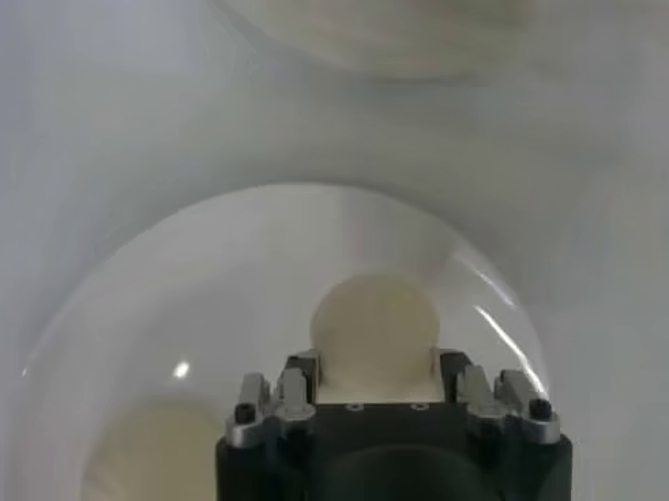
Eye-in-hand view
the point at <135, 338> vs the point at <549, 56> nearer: point at <135, 338>
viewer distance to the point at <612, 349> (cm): 30.9
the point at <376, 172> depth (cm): 28.1
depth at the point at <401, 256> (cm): 26.8
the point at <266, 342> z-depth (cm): 26.8
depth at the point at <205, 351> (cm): 26.2
